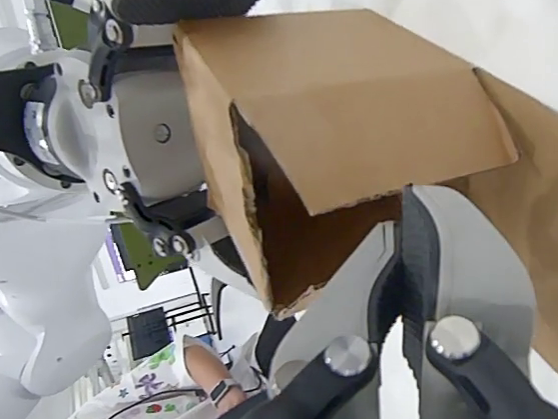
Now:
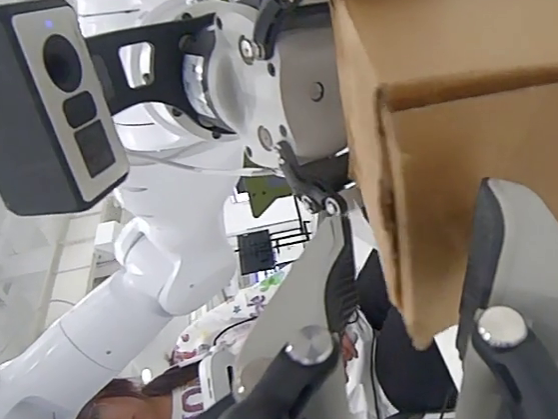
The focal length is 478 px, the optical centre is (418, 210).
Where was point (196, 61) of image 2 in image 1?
[37, 108]
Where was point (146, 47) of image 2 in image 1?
out of view
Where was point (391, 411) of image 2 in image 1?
out of view
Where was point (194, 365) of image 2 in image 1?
out of view
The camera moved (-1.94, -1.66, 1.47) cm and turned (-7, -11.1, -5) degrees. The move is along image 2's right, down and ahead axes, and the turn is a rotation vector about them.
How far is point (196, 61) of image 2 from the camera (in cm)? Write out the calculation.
Match in image 1: (37, 108)
Lens distortion: too large to triangulate
Estimated depth ≈ 22.1 cm
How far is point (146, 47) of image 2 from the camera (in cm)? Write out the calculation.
Match in image 1: out of view, so can't triangulate
Estimated depth ≈ 22.2 cm
